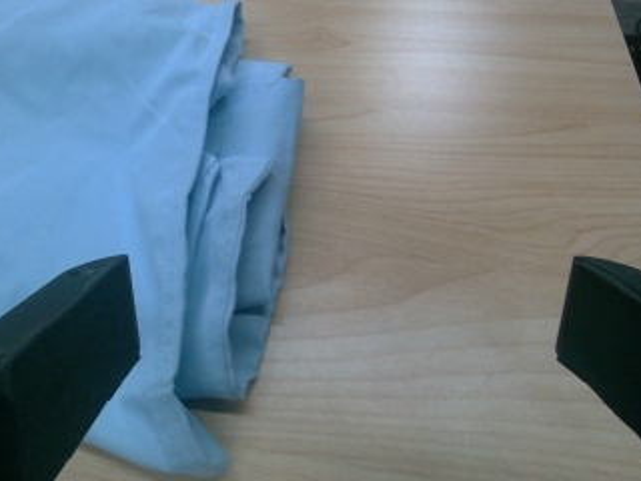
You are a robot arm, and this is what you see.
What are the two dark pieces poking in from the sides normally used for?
Gripping and holding objects
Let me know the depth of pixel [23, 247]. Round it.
18 centimeters
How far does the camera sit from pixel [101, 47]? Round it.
23 centimeters
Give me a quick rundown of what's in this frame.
A folded light blue cloth item lies on the left side of a light wood-grain surface, with two dark gripper fingers at the left and right edges.
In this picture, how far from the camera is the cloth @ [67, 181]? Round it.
20 centimeters
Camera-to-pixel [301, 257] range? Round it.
20 centimeters
